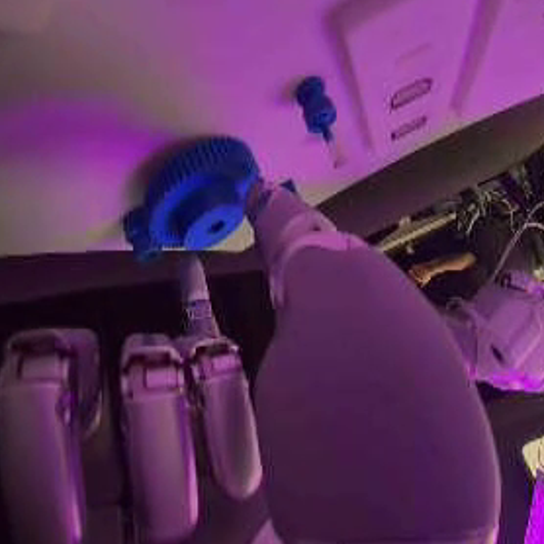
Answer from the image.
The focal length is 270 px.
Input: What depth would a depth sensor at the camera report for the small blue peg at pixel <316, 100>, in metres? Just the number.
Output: 0.101
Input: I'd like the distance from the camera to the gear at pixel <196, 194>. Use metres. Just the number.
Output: 0.116
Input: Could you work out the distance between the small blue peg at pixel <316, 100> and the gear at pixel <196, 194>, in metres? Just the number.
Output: 0.061
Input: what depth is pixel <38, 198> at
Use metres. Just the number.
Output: 0.083
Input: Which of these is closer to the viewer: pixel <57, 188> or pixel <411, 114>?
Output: pixel <57, 188>
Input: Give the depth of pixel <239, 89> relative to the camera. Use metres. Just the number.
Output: 0.092
